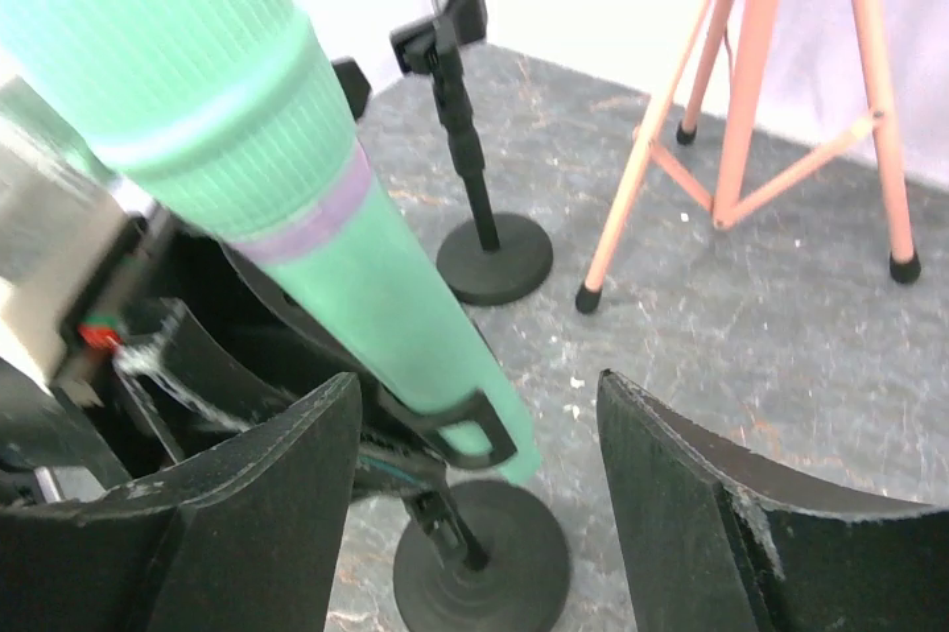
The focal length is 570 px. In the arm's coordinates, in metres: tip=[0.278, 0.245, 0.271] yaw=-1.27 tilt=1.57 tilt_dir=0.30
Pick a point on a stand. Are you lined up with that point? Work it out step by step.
Stand: at (730, 207)
Where the gripper would land if lowered straight down: (555, 605)
Offset right in the picture ≈ 0.170 m
Offset up in the picture ≈ 0.283 m
Picture right, in the arm's axes = (cos(yaw), sin(yaw)) = (cos(-1.27), sin(-1.27)) = (0.296, -0.955)
Picture up, in the arm's axes = (-sin(yaw), cos(yaw)) = (0.955, 0.296)
Move = offset right · picture right + offset up · picture up = 0.170 · (0.296, -0.955) + 0.283 · (0.955, 0.296) = (0.321, -0.079) m
Goal = tip + move = (0.278, 0.245) + (0.321, -0.079) = (0.599, 0.166) m
Distance to move = √(0.321² + (-0.079)²) = 0.331 m
Lined up (within 0.02 m)? 0.331 ≥ 0.02, so no
